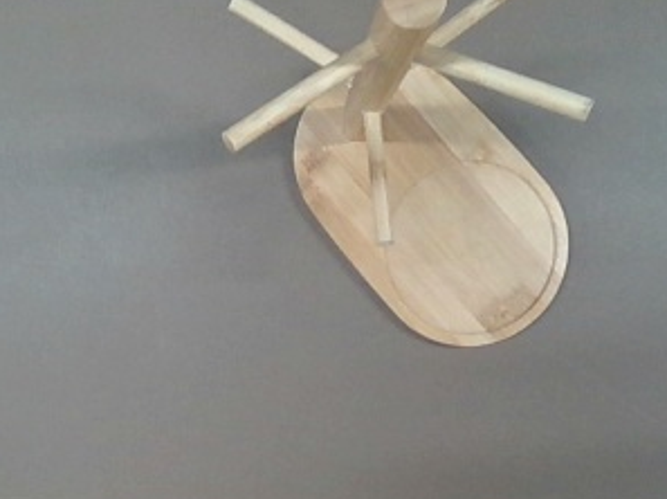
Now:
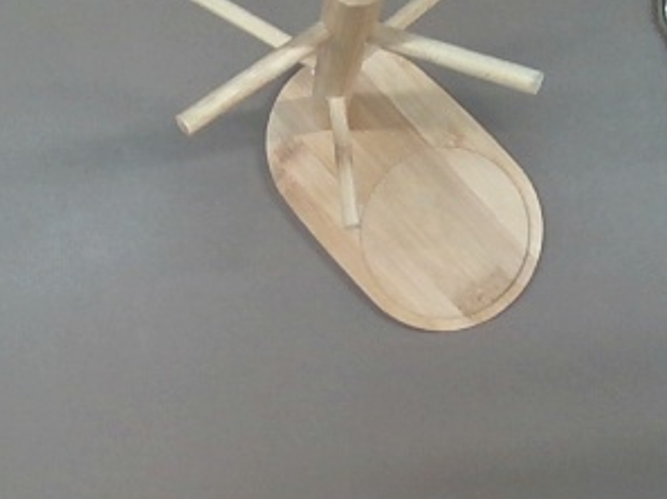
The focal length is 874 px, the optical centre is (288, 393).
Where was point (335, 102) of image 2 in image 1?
[371, 116]
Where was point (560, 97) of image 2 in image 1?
[590, 115]
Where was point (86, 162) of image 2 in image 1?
[111, 166]
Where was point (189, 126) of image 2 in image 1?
[235, 144]
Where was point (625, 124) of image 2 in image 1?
[654, 144]
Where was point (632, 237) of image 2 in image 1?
[657, 257]
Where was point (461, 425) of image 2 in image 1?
[480, 441]
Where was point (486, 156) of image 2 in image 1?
[514, 172]
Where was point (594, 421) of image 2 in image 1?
[613, 440]
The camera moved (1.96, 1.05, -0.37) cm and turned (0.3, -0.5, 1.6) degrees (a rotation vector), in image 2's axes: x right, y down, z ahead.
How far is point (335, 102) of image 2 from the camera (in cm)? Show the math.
Match in image 1: (371, 116)
Lens distortion: small
With the camera's turn undone = (371, 116) rotated by (-0.3, 0.5, -1.6) degrees = (371, 118)
Parallax in x = 371 − 335 = 36 px
Pixels from centre = 371 − 288 = 83 px
Depth = (focal length × move right − pixels from centre × move ahead) ÷ parallax = (874 × 1.96 − 83 × (-0.37)) ÷ 36 = (1713.04 − (-30.71)) ÷ 36 = 1743.75 ÷ 36 = 48.4 cm
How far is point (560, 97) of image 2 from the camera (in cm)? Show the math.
Match in image 1: (590, 115)
Lens distortion: small
With the camera's turn undone = (590, 115) rotated by (-0.3, 0.5, -1.6) degrees = (590, 111)
Parallax in x = 590 − 560 = 30 px
Pixels from centre = 590 − 288 = 302 px
Depth = (focal length × move right − pixels from centre × move ahead) ÷ parallax = (874 × 1.96 − 302 × (-0.37)) ÷ 30 = (1713.04 − (-111.74)) ÷ 30 = 1824.78 ÷ 30 = 60.8 cm
